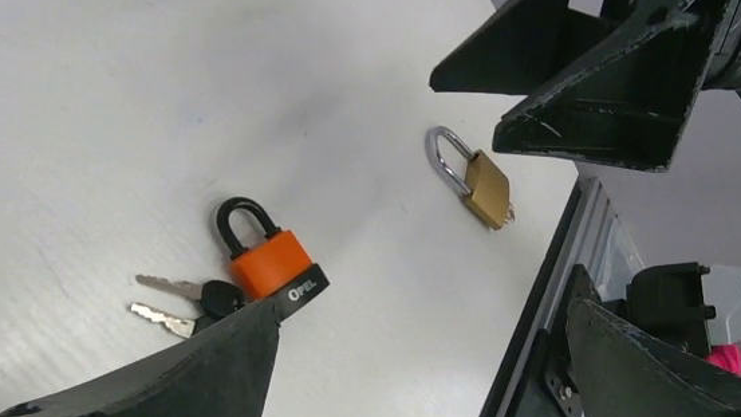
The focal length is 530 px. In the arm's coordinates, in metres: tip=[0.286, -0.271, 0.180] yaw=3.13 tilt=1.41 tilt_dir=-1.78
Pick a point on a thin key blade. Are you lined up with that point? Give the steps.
Thin key blade: pixel (178, 326)
Spot straight below the gripper: (154, 381)
Error right in the image ≈ 0.005 m
Error up in the image ≈ 0.028 m
Image right, in the arm's axes = (cos(yaw), sin(yaw)) = (cos(3.13), sin(3.13)) = (-1.000, 0.012)
Image up, in the arm's axes = (-sin(yaw), cos(yaw)) = (-0.012, -1.000)
Move = error right × image right + error up × image up = 0.005 × (-1.000, 0.012) + 0.028 × (-0.012, -1.000) = (-0.005, -0.028) m
Target = tip + move = (0.286, -0.271) + (-0.005, -0.028) = (0.281, -0.299) m
Distance to move = √((-0.005)² + (-0.028)²) = 0.028 m
Lined up (within 0.02 m)? 0.028 ≥ 0.02, so no
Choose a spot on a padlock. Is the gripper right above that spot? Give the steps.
Padlock: pixel (483, 189)
Spot straight below the gripper: (154, 381)
Error right in the image ≈ 0.258 m
Error up in the image ≈ 0.215 m
Image right, in the arm's axes = (cos(yaw), sin(yaw)) = (cos(3.13), sin(3.13)) = (-1.000, 0.012)
Image up, in the arm's axes = (-sin(yaw), cos(yaw)) = (-0.012, -1.000)
Move = error right × image right + error up × image up = 0.258 × (-1.000, 0.012) + 0.215 × (-0.012, -1.000) = (-0.261, -0.212) m
Target = tip + move = (0.286, -0.271) + (-0.261, -0.212) = (0.025, -0.483) m
Distance to move = √((-0.261)² + (-0.212)²) = 0.336 m
Lined up (within 0.02 m)? 0.336 ≥ 0.02, so no
